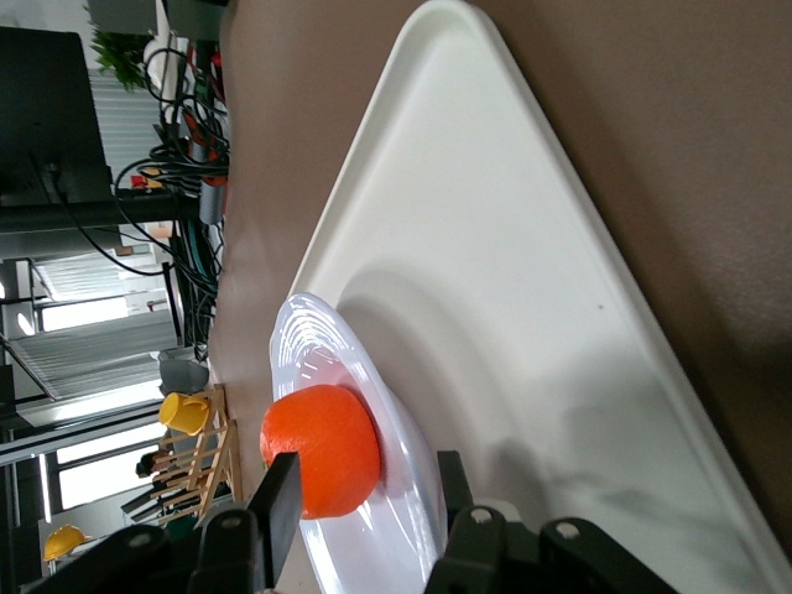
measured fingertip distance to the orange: 5.2 centimeters
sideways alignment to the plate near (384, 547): 0.4 centimeters to the right
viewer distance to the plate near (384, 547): 25.4 centimeters
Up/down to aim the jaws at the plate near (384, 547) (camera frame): Down
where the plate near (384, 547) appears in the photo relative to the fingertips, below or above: Below
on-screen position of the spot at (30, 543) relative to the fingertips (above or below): Below
